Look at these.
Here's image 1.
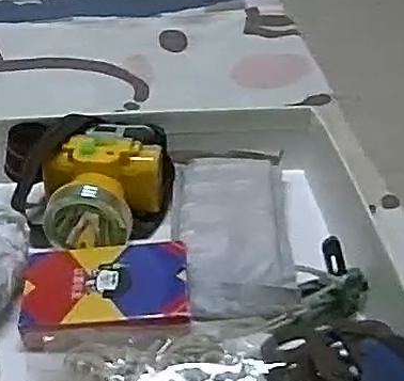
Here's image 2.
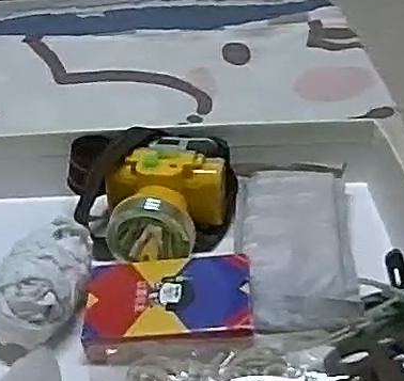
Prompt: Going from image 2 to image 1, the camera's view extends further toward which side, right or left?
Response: right

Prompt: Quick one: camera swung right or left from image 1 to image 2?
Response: left

